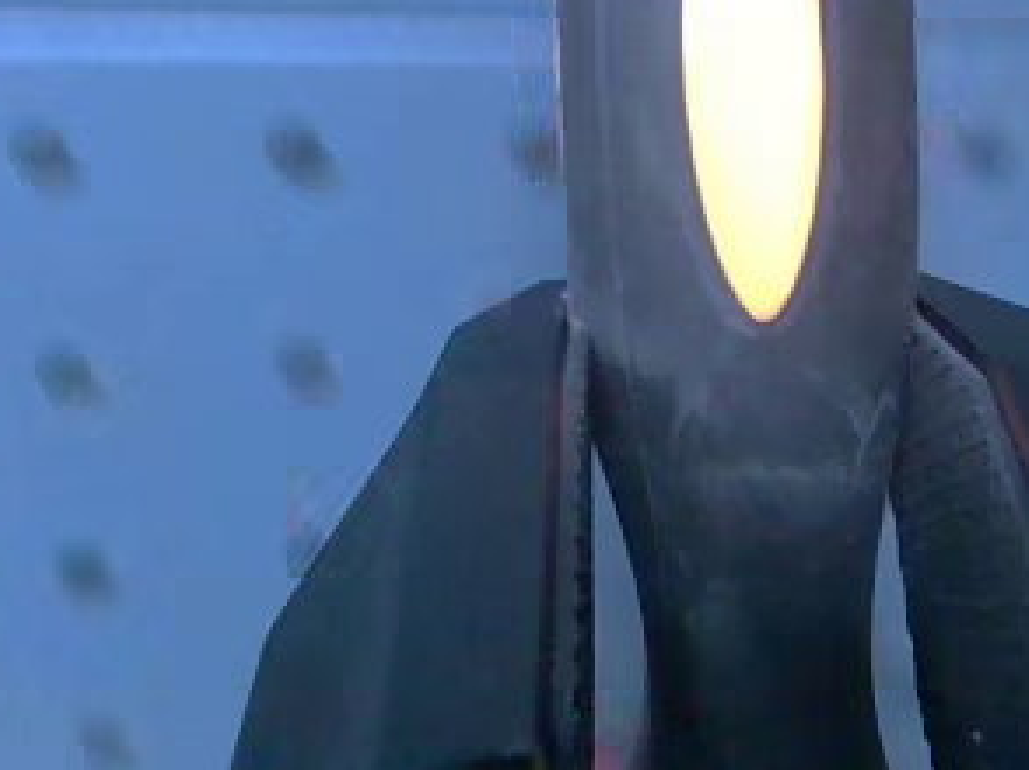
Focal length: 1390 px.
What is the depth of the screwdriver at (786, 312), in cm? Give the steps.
Actual size ≈ 2.0 cm
Edge pixels: (573, 319), (913, 309)
Apparent size = sqrt((913 - 573)^2 + (319 - 309)^2) = 340 px
Depth = focal length * actual size / apparent size = 1390 * 2.0 / 340 = 8.2 cm
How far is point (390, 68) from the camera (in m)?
0.136
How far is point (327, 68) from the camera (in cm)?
13.6
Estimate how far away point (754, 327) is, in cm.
8.3
